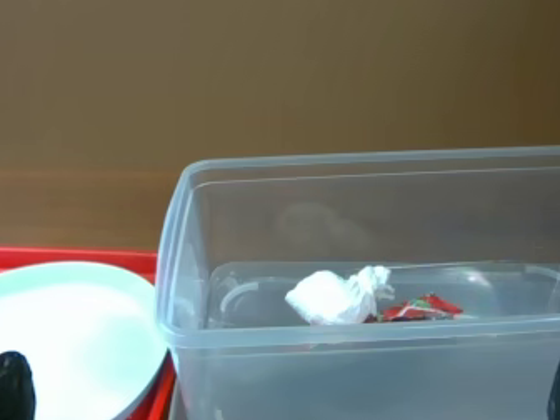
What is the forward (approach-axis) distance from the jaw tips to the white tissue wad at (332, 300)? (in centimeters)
I'd say 22.5 cm.
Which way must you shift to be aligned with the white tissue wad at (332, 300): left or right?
Looks like right.
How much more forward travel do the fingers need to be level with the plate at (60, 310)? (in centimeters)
24.3 cm from the fingertips.
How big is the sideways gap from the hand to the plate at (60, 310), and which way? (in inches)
Roughly 6.6 in left for the plate at (60, 310).
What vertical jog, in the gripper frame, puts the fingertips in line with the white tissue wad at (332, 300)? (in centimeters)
Shift 15.2 cm down.
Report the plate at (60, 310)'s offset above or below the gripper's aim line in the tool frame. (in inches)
You'd move 6.9 in down.
